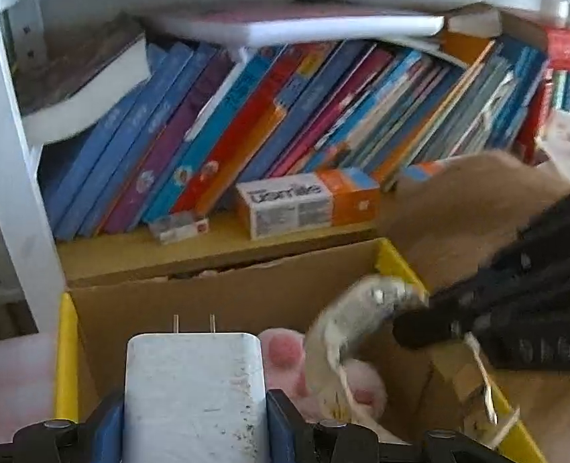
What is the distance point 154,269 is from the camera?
0.475m

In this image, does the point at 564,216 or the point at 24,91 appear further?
the point at 24,91

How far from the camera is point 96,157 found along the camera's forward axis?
47.0 cm

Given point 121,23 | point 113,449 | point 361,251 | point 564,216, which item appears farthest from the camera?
point 121,23

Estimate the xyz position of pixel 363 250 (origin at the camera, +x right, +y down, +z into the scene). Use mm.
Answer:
(59, 14, 374)

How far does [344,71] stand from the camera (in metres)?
0.514

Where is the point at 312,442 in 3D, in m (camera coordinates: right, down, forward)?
(0.007, 0.045, 0.101)

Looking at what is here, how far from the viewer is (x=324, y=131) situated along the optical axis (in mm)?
538

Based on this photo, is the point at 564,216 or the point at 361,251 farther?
the point at 361,251

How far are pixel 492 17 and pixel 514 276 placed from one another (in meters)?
0.590

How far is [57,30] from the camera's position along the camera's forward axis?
0.556m

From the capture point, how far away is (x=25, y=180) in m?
0.366

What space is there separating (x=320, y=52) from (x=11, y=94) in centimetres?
30.4

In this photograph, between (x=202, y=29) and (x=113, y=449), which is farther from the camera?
(x=202, y=29)

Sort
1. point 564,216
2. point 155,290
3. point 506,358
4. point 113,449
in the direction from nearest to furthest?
point 113,449 → point 506,358 → point 564,216 → point 155,290

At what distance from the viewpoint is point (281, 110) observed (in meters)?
0.497

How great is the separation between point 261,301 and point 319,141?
242mm

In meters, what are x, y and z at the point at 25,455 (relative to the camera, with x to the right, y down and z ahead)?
(-0.046, 0.041, 0.075)

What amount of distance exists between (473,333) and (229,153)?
392 millimetres

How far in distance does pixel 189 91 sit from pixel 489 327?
395 millimetres

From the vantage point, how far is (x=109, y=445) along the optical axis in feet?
0.343

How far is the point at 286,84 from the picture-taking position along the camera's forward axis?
501mm

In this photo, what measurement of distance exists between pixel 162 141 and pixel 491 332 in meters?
0.404
